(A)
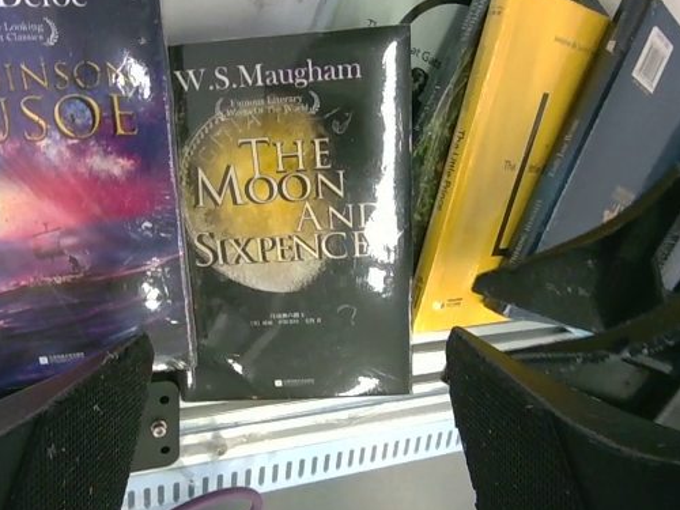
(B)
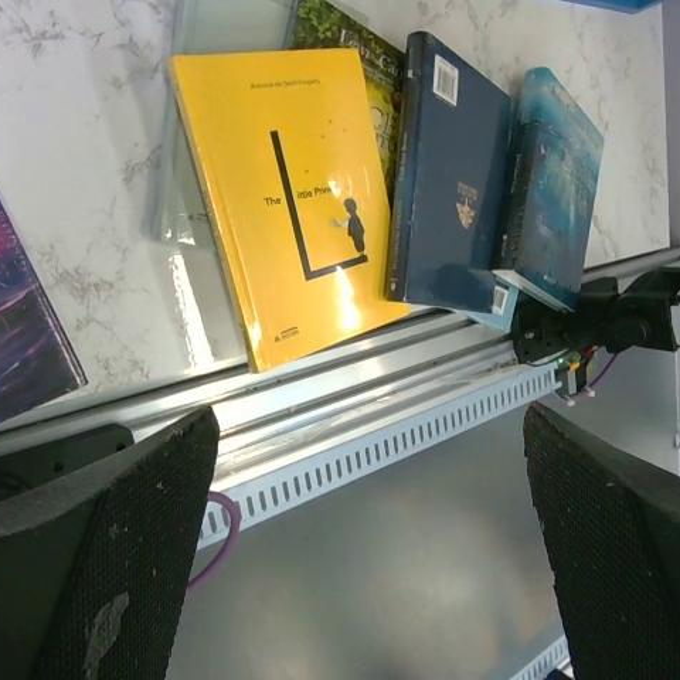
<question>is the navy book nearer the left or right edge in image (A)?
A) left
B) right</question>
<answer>A)</answer>
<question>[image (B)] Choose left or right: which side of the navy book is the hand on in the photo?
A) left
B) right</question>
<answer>A)</answer>
